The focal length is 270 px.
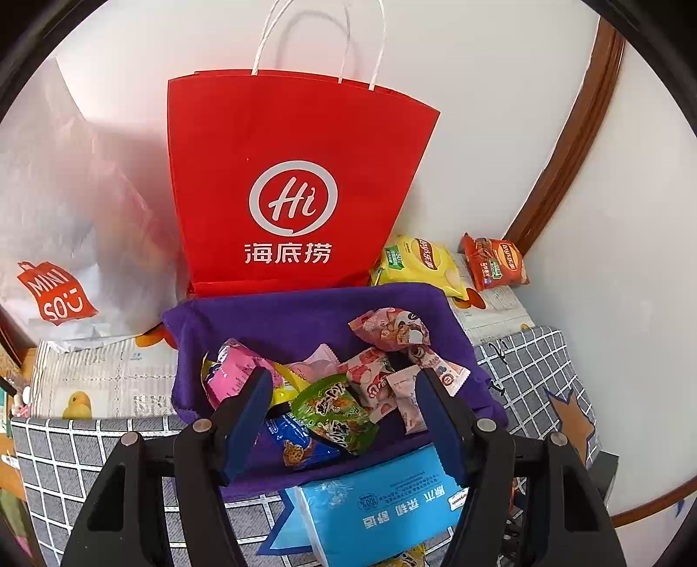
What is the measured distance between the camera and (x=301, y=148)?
194 mm

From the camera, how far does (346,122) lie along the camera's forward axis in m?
0.183

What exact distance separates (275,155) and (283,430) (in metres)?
0.244

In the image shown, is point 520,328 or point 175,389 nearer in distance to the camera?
point 175,389

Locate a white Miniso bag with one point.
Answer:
(65,243)

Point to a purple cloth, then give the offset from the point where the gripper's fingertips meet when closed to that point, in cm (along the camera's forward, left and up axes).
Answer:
(278, 318), offset (18.2, 7.7, 1.6)

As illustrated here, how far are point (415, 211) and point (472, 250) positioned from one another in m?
0.158

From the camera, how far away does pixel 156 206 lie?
0.267m

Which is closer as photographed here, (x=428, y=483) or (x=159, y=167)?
(x=428, y=483)

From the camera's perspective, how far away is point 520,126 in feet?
1.101

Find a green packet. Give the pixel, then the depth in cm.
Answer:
(334, 411), 21.9 cm

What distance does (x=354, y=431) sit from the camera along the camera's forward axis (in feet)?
0.691

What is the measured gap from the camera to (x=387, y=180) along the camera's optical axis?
0.238 meters

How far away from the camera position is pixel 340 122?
0.182 metres

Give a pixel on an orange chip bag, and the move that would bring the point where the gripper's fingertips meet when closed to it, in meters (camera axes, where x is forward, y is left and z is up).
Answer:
(495,261), offset (0.357, -0.314, 0.120)

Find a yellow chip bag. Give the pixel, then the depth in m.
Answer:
[418, 263], 0.408 m

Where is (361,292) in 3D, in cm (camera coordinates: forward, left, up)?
(34.9, -2.3, 1.3)

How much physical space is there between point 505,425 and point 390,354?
19.5cm

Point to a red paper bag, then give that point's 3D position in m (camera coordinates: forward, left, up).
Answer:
[295,175], at (0.214, 0.042, 0.111)

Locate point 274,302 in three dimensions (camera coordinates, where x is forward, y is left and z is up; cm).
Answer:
(30.9, 8.1, 0.0)

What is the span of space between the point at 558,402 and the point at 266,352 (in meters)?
0.486

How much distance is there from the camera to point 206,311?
277mm
